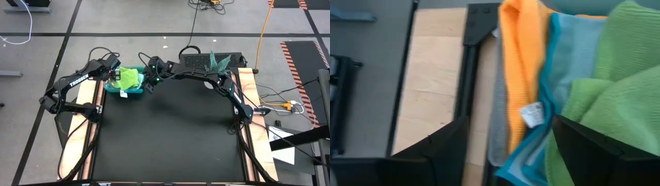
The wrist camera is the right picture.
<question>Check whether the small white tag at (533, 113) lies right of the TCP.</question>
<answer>Yes.</answer>
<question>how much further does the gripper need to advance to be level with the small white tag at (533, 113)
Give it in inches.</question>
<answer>About 1.3 inches, forward only.</answer>
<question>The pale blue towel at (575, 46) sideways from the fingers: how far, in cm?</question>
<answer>Just about 7.0 centimeters to the right.</answer>
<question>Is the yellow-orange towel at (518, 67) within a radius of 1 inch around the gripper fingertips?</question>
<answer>No.</answer>
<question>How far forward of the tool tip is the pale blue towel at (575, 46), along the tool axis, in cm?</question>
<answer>About 7.9 centimeters along the axis.</answer>
